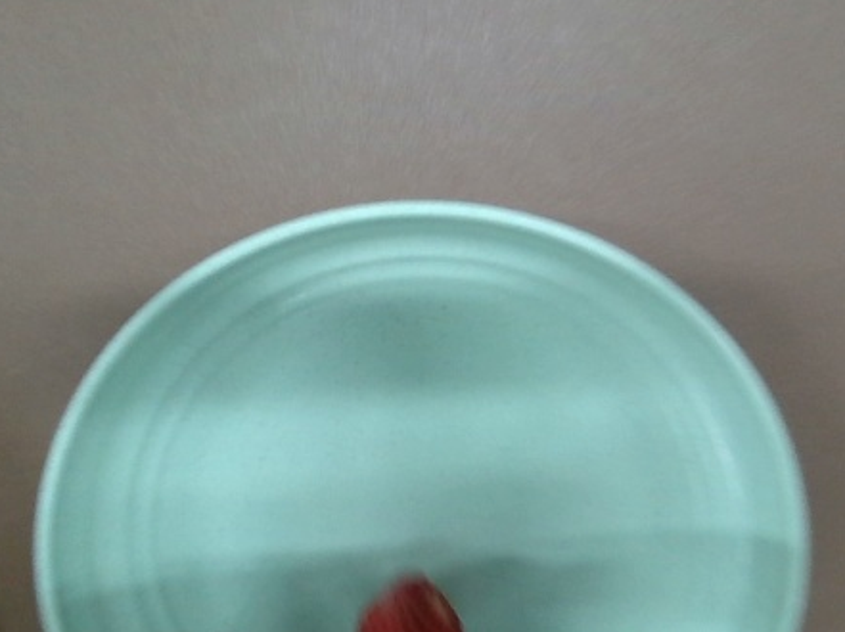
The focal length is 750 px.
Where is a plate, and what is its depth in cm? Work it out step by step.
Position in the image: (428, 320)
Edges: (37, 519), (807, 519)
Span in pixels = 807 − 37 = 770 px
Actual span ≈ 19.4 cm
Distance from the camera = focal length × actual span / span in pixels = 750 × 19.4 / 770 = 18.9 cm
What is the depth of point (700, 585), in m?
0.21
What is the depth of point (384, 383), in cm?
19.9
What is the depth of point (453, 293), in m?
0.19
